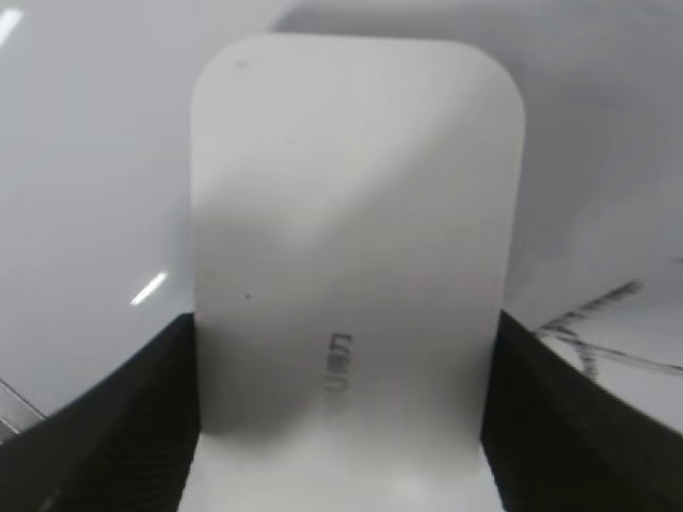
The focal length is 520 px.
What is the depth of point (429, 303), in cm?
10.0
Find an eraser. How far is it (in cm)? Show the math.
Position in the image: (352, 245)
Endpoints: (194, 272), (505, 272)
Apparent size = 505 − 194 = 311 px
Actual size ≈ 5.9 cm
Distance from the camera = focal length × actual size / apparent size = 520 × 5.9 / 311 = 9.9 cm
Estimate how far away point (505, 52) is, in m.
0.119
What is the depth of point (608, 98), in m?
0.120
